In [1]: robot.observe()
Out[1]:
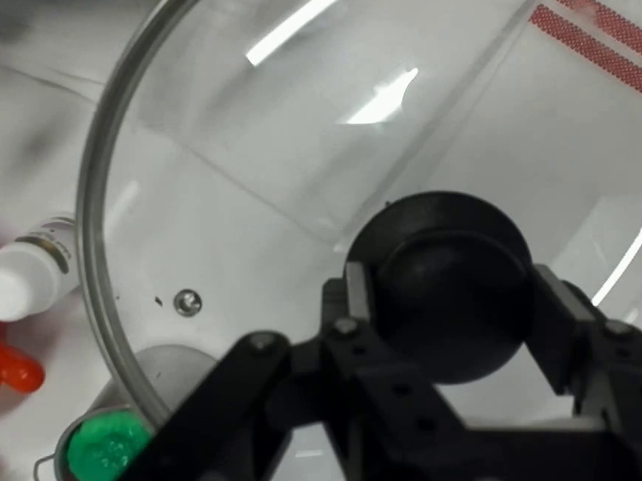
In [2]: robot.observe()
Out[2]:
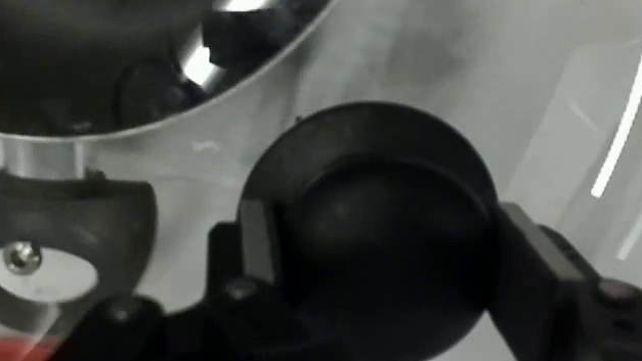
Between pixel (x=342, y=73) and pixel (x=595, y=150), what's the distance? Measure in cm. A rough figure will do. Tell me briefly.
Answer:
Close to 12 centimetres.
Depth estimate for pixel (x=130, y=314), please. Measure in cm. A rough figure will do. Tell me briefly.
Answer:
Roughly 11 centimetres from the viewpoint.
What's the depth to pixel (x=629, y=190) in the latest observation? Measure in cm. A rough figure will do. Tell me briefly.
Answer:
Its depth is about 36 centimetres.
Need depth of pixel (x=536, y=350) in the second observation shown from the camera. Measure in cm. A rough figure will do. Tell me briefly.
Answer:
It's about 14 centimetres away.
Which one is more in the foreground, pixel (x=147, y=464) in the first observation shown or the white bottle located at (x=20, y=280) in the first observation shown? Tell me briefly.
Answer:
Pixel (x=147, y=464) in the first observation shown, it seems.
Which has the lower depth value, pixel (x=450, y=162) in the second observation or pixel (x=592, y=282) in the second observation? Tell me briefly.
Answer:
Pixel (x=592, y=282) in the second observation is nearer.
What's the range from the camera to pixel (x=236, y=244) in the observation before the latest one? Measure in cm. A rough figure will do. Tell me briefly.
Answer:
Depth: 33 centimetres.
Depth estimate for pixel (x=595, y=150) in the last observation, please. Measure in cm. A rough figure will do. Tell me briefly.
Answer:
The depth is 36 centimetres.
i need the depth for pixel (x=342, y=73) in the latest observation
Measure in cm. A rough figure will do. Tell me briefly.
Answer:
Roughly 35 centimetres.
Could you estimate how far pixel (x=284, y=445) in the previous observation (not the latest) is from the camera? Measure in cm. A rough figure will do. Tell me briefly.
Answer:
Roughly 12 centimetres from the viewpoint.
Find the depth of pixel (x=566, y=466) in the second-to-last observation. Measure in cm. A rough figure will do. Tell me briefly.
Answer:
I'd estimate 9 centimetres.
